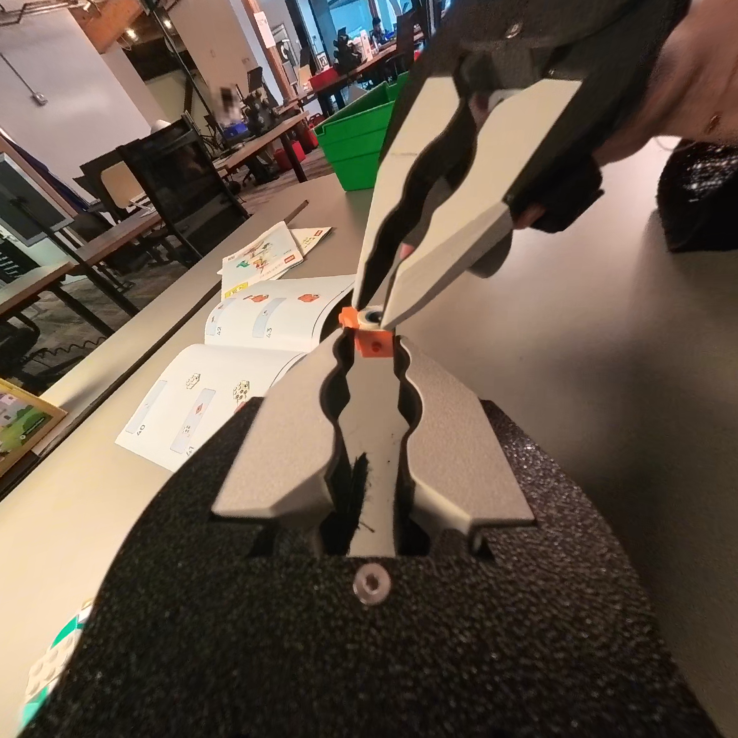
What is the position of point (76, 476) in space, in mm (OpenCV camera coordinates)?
(-264, 97, 279)

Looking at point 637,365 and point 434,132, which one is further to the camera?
point 637,365

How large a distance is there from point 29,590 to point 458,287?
1.256ft

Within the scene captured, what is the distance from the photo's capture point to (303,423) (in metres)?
0.086

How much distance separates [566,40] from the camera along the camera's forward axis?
101 mm

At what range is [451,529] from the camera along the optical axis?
2.37 inches

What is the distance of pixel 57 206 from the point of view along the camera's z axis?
1480mm

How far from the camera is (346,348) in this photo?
0.427 feet

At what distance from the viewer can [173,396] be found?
0.289m

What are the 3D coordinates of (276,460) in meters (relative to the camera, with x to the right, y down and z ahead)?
(-0.022, 0.022, 0.075)

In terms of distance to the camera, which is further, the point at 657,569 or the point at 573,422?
the point at 573,422

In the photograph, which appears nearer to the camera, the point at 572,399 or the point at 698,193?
the point at 572,399

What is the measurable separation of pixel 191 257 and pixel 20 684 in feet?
7.087

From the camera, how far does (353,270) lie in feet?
1.156

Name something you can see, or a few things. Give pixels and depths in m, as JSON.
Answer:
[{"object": "green bin", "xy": [351, 143], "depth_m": 0.471}, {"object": "open instruction booklet", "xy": [239, 359], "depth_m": 0.286}, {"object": "small orange lego assembly", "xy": [373, 347], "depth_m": 0.150}]

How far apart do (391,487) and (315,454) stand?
4.18 inches

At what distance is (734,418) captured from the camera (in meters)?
0.135

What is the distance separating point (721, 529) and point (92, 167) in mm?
2810
